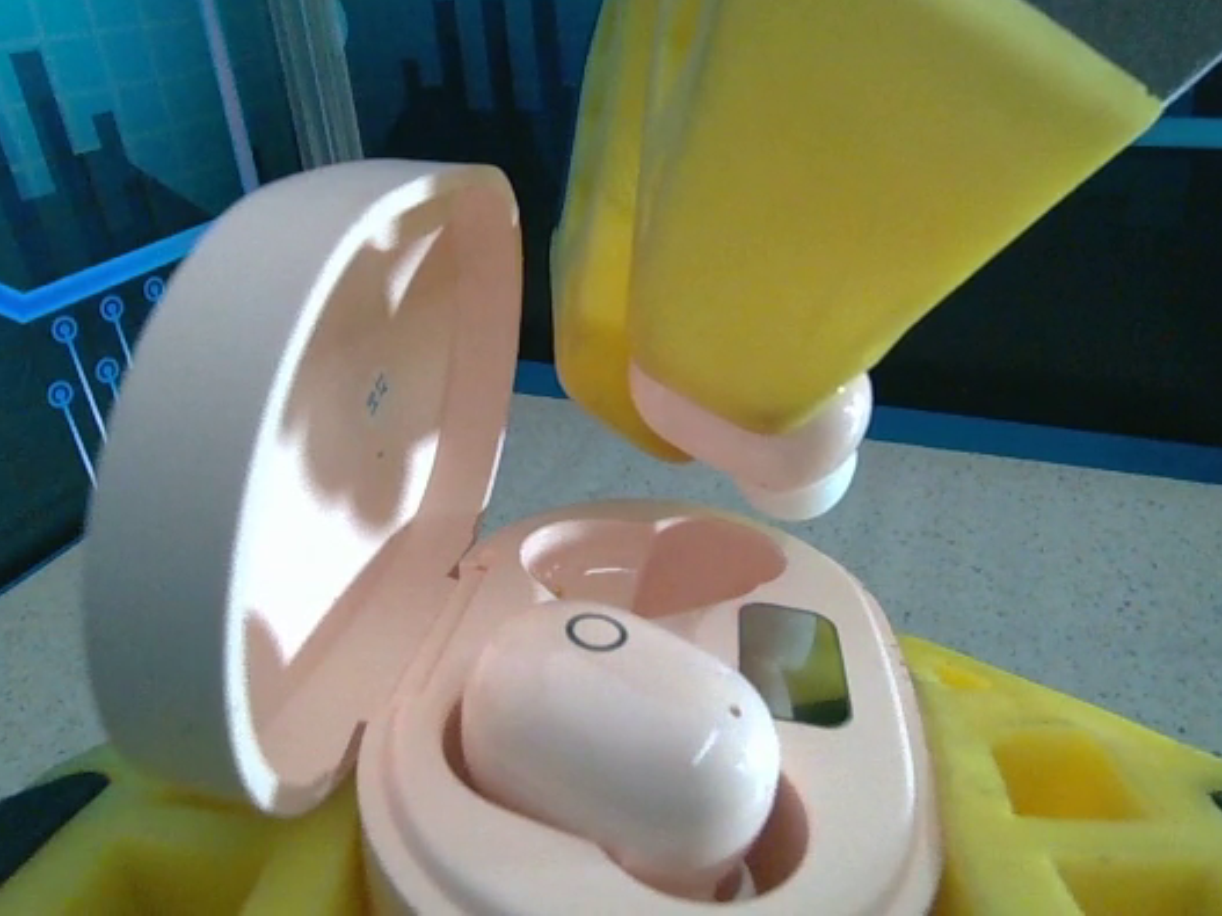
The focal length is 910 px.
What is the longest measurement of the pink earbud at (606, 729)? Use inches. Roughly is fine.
I'd guess 1 inch.
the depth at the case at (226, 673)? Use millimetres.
About 51 millimetres.
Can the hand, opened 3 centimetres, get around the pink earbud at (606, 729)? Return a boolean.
true
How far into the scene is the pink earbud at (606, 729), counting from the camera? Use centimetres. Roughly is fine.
Its depth is about 6 centimetres.
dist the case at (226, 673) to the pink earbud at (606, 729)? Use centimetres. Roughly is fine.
Approximately 2 centimetres.
